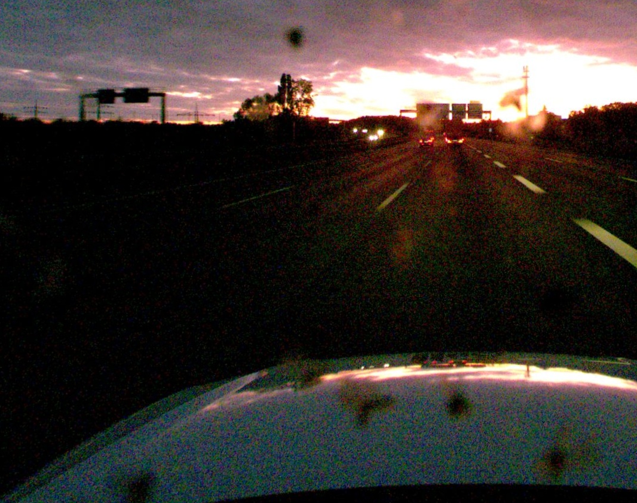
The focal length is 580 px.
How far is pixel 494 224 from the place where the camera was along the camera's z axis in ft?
30.7

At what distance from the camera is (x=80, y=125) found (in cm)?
7854

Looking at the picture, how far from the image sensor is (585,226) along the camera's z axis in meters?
8.61

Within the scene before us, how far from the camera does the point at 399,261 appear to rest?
702 cm

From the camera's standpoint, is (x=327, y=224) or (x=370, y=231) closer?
(x=370, y=231)

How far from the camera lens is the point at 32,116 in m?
74.9

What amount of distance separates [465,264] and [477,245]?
1162mm

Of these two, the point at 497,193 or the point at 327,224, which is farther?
the point at 497,193

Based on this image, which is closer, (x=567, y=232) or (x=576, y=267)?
(x=576, y=267)

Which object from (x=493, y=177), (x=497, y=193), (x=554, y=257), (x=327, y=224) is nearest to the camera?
(x=554, y=257)

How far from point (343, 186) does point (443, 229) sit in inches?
361

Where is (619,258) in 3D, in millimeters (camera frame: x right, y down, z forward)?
(3559, 165, 6447)

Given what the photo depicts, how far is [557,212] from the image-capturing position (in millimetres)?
10300

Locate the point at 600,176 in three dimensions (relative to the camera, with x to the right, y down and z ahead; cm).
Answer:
(928, -220, 1768)

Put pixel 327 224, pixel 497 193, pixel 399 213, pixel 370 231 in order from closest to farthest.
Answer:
pixel 370 231 → pixel 327 224 → pixel 399 213 → pixel 497 193

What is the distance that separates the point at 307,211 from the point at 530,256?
6.31 m

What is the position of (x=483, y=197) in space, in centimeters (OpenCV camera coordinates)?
(394, -116, 1342)

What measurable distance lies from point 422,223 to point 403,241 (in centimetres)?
172

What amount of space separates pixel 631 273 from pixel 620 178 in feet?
41.2

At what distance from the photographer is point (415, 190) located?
1580 cm

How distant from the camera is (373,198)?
14.4m

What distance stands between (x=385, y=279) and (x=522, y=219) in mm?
4653

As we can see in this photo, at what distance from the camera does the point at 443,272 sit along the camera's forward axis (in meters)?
6.36
